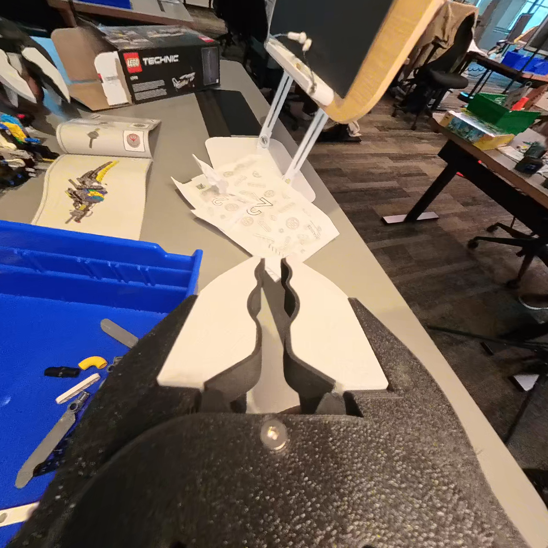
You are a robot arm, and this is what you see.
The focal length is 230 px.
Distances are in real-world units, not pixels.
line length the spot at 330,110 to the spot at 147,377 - 13.1 in
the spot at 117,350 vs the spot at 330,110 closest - The spot at 117,350
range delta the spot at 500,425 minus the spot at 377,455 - 40.0 in
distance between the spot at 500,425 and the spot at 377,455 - 62.5 in
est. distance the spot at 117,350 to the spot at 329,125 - 111.8 in
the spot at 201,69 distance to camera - 22.9 in
